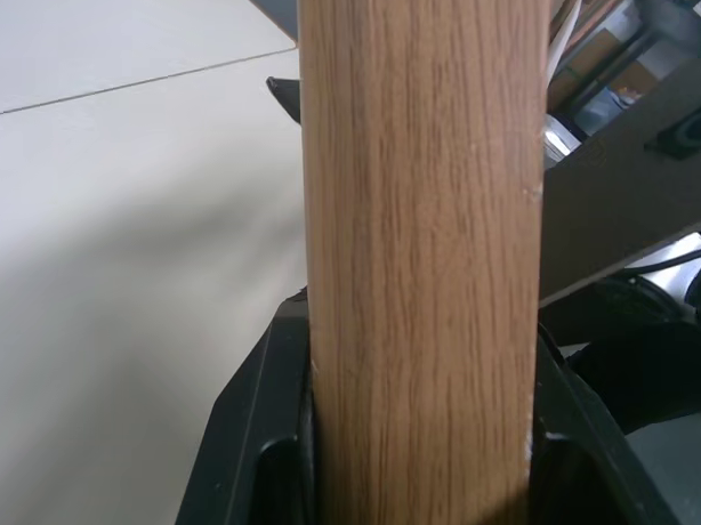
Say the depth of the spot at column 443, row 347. About 6cm.
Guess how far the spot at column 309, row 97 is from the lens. 6cm from the camera.
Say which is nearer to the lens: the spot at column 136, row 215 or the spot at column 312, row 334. The spot at column 312, row 334, by the look of it.
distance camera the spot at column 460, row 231 About 6cm.
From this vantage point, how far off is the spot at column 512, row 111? The spot at column 512, row 111 sits about 6cm away.
